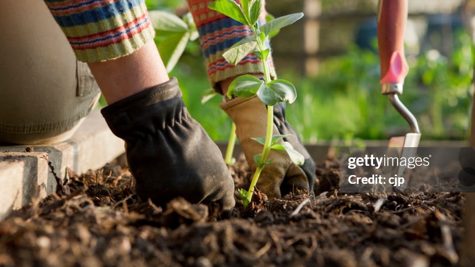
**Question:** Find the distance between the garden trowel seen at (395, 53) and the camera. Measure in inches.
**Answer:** I'd estimate 34 in.

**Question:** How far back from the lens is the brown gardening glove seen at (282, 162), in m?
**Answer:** About 0.84 m.

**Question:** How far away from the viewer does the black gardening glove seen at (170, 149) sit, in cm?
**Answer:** The depth is 74 cm.

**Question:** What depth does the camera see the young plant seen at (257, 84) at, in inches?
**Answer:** Maybe 30 in.

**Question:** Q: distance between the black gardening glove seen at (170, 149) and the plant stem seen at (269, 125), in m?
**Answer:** Estimated: 0.11 m.

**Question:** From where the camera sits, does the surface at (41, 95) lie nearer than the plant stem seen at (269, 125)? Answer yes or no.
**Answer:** No.

